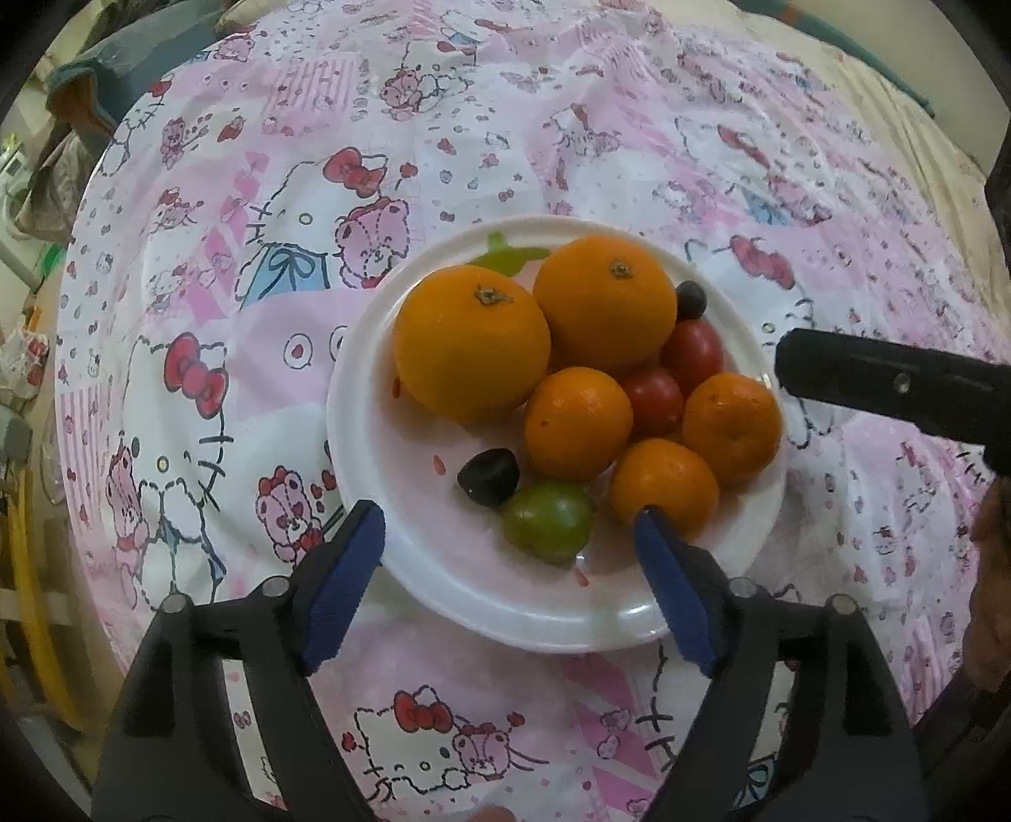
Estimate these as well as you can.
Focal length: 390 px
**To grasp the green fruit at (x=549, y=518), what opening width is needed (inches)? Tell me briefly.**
The green fruit at (x=549, y=518) is approximately 1.3 in in width.

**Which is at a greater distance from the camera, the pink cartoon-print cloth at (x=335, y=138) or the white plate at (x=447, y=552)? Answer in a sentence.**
Comparing the white plate at (x=447, y=552) and the pink cartoon-print cloth at (x=335, y=138), the more distant object is the pink cartoon-print cloth.

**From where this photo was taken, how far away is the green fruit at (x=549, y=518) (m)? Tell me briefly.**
The green fruit at (x=549, y=518) sits 0.133 m from the camera.

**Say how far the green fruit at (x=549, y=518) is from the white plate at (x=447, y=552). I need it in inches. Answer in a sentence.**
Taking depth into account, the green fruit at (x=549, y=518) and the white plate at (x=447, y=552) are 1.5 in apart.

